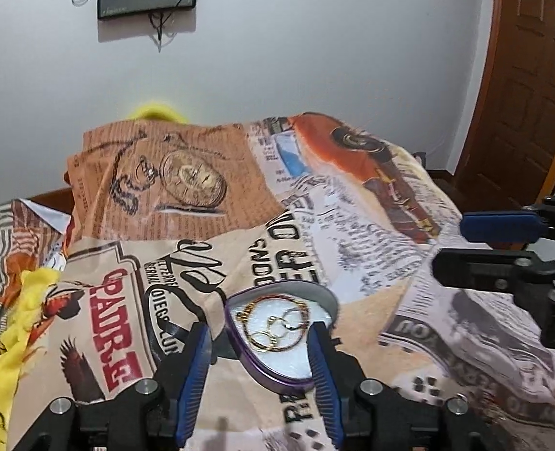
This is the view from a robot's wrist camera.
Which is farther out, point <407, 397> or point <460, 77>?
Point <460, 77>
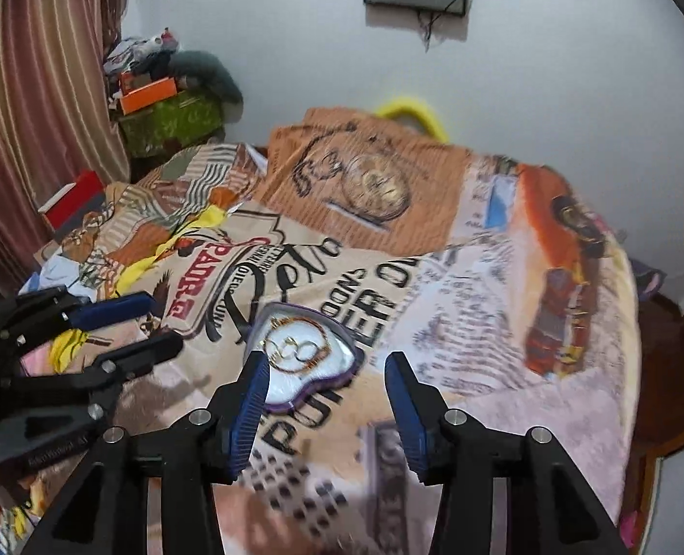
Which is farther out, point <185, 329> or point <320, 147>?
Point <320, 147>
